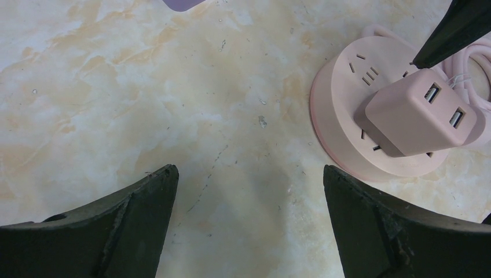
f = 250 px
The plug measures five centimetres across.
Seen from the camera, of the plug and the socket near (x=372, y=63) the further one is the socket.
